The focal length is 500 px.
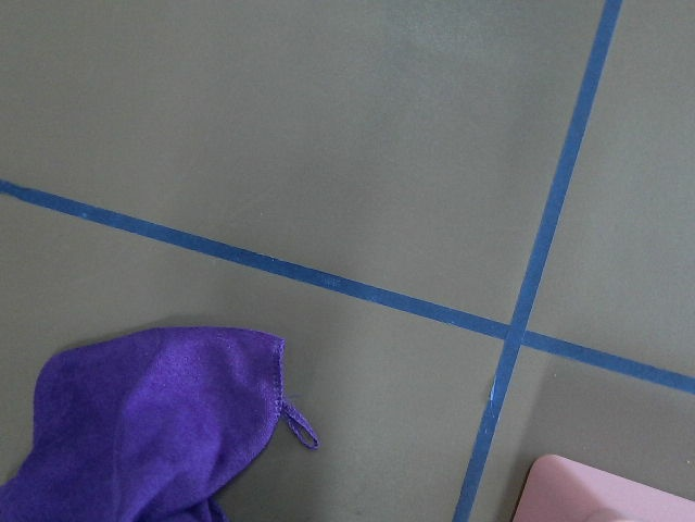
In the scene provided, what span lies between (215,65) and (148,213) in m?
0.104

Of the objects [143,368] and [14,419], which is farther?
[14,419]

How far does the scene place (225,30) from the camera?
12.64 inches

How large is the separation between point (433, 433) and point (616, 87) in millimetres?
245

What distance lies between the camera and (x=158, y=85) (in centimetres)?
32.4

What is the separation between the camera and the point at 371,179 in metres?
0.319

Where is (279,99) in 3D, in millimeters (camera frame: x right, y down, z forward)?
(-44, -102, 320)

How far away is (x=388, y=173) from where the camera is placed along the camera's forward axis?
31.8cm

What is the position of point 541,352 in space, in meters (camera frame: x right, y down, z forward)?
(0.121, 0.059, 0.316)

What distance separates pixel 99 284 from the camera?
329mm

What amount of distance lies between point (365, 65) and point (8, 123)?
0.237 meters

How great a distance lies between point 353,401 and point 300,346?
0.161 ft

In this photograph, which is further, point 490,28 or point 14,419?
point 14,419

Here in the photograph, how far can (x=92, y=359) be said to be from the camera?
323 mm

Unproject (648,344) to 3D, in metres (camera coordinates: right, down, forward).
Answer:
(0.187, 0.053, 0.313)

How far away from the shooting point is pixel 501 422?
1.042 feet

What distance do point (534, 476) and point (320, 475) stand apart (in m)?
0.132

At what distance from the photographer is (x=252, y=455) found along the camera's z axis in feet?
1.035

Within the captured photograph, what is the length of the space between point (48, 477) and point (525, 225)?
33.3 cm

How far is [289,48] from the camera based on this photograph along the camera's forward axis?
0.320 m
